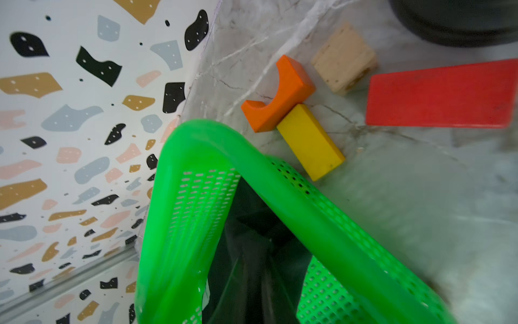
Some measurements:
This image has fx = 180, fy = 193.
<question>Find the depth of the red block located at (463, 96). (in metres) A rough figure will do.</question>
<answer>Its depth is about 0.09 metres.</answer>
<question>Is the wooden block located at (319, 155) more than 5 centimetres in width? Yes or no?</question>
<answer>no</answer>
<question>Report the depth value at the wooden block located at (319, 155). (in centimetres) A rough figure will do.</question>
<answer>15 centimetres, roughly.</answer>
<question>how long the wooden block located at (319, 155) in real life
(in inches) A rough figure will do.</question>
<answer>Probably 2 inches.</answer>
